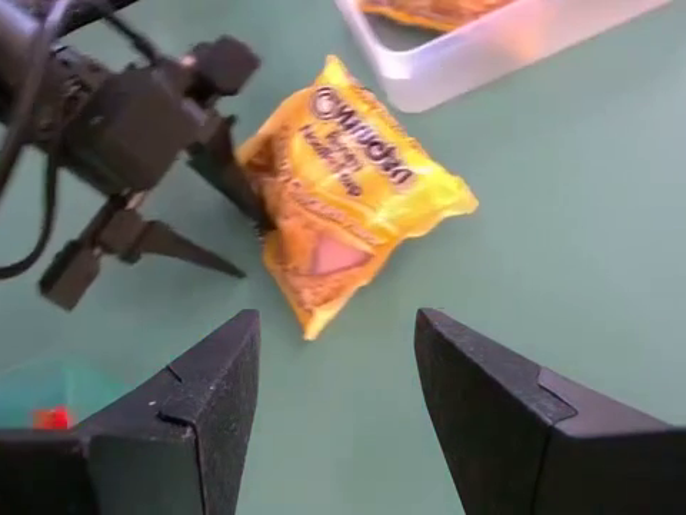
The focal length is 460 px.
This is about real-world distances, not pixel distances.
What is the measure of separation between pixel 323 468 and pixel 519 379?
213mm

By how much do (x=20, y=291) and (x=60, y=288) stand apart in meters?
0.155

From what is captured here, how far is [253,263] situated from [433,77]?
0.550ft

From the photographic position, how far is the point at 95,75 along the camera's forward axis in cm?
21.4

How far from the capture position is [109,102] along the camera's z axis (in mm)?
207

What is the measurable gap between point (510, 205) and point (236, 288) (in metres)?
0.181

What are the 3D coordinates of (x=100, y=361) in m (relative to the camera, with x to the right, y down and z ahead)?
(-0.166, 0.071, 0.310)

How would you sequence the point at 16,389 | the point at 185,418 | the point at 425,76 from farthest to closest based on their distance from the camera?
the point at 425,76, the point at 16,389, the point at 185,418

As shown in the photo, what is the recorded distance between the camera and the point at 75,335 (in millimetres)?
322

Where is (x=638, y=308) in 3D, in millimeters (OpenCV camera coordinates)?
(156, 27, 261)

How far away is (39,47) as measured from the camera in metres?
0.196

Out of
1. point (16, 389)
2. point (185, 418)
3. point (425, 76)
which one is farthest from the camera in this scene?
point (425, 76)

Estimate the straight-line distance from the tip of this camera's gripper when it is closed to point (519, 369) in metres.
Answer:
0.040

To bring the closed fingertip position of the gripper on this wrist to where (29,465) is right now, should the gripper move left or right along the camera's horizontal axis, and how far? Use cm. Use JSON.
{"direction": "left", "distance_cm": 2.6}

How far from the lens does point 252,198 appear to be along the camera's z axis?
11.63 inches

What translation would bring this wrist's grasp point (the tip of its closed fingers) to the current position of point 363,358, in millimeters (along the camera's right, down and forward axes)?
(10, 40, 169)

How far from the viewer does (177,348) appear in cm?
30.3

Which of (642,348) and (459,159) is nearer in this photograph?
(642,348)

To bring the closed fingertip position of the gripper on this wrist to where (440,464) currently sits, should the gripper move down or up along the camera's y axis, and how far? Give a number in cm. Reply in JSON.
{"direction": "down", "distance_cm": 9.0}

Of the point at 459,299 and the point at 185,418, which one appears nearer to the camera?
the point at 185,418

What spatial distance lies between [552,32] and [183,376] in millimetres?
329

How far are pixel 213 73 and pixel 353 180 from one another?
99 millimetres

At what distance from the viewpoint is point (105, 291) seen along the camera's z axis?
13.00 inches

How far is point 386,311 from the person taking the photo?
0.940 feet

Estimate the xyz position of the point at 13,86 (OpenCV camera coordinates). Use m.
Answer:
(-0.147, -0.076, 0.198)

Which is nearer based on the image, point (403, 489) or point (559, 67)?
point (403, 489)

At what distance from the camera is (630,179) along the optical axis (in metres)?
0.287
